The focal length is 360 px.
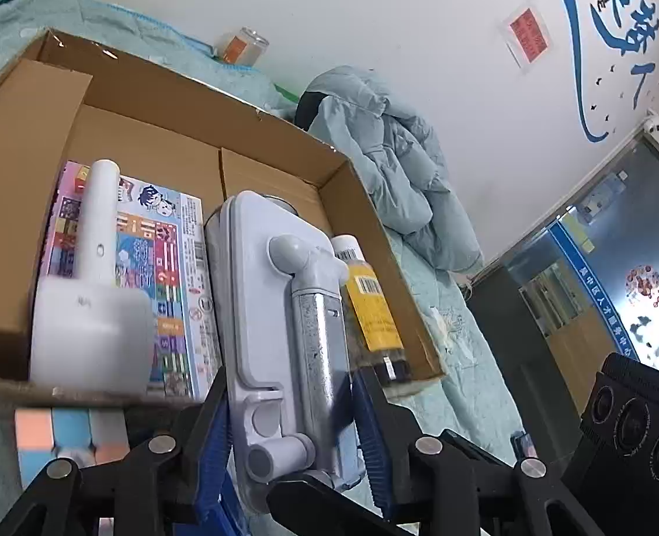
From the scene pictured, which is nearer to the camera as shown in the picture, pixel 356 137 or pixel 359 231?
pixel 359 231

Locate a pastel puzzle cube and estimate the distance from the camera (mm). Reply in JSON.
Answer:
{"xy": [65, 438], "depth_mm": 123}

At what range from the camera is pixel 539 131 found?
148.8 cm

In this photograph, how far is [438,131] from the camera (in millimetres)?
1276

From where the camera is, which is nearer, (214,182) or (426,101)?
(214,182)

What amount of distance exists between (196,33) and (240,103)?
52.3 cm

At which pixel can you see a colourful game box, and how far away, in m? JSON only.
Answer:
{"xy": [170, 280], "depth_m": 0.253}

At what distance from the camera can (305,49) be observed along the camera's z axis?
859mm

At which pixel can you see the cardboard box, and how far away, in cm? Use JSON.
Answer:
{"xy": [166, 99], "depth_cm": 37.5}

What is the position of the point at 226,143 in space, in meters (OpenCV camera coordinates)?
(-0.139, -0.173, 0.461)

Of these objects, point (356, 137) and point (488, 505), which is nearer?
point (488, 505)

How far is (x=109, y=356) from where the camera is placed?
0.142 metres

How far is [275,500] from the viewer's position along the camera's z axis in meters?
0.100

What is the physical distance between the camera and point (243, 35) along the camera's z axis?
71.8 centimetres

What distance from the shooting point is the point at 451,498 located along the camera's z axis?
0.057 metres

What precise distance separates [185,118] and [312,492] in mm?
445

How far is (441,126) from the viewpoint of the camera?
1.265 meters

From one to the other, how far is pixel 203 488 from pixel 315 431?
0.171 ft

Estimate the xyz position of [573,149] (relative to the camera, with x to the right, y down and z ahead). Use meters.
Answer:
(1.482, -0.714, 1.716)

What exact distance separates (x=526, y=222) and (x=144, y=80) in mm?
2451
